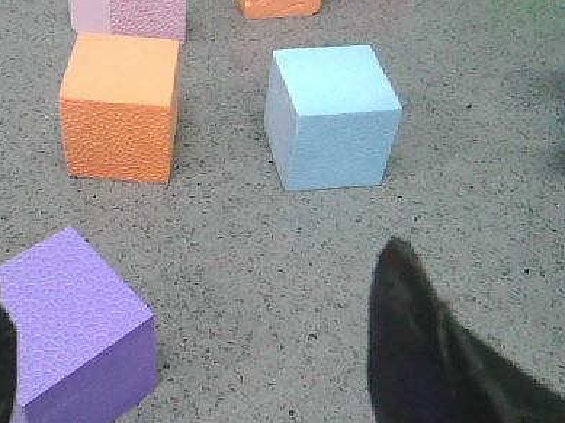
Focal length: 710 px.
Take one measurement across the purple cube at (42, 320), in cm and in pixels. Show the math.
True span ≈ 8.1 cm
Opposite edges: (1, 265), (115, 417)
Apparent span = sqrt((115 - 1)^2 + (417 - 265)^2) = 190 px
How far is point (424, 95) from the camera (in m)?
0.483
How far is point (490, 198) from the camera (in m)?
0.417
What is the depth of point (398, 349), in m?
0.104
